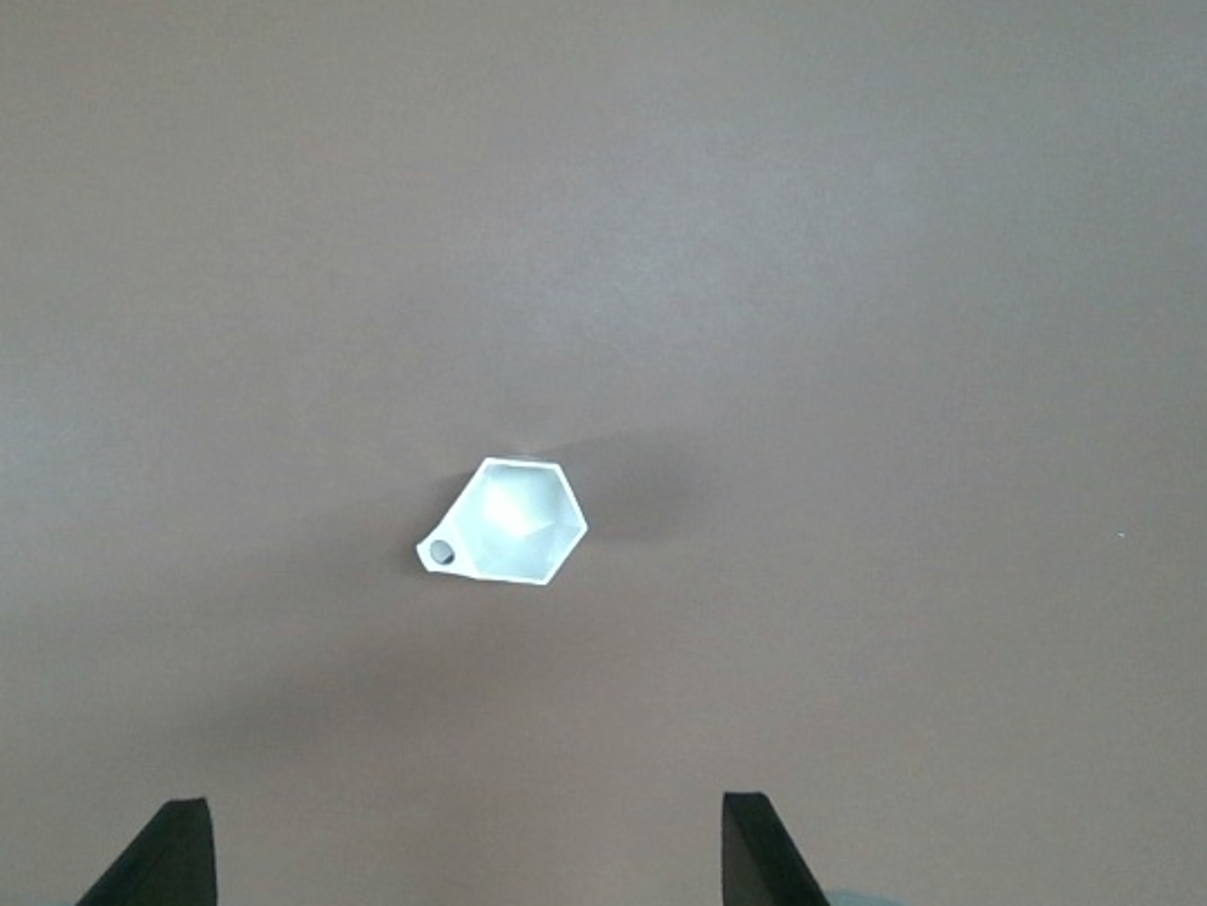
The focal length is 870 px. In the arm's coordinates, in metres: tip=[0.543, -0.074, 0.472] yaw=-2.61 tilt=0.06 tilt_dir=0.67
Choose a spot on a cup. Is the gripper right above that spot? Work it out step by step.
Cup: at (516, 525)
Going straight down, the gripper lands at: (540, 501)
Offset right in the picture ≈ -0.017 m
Offset up in the picture ≈ -0.015 m
Picture right, in the arm's axes = (cos(yaw), sin(yaw)) = (cos(-2.61), sin(-2.61)) = (-0.862, -0.507)
Picture up, in the arm's axes = (-sin(yaw), cos(yaw)) = (0.507, -0.862)
Move = offset right × picture right + offset up × picture up = -0.017 × (-0.862, -0.507) + (-0.015) × (0.507, -0.862) = (0.007, 0.022) m
Target = tip + move = (0.543, -0.074) + (0.007, 0.022) = (0.550, -0.052) m
Length of the move = √(0.007² + 0.022²) = 0.023 m
Lined up (within 0.02 m)? 0.023 ≥ 0.02, so no
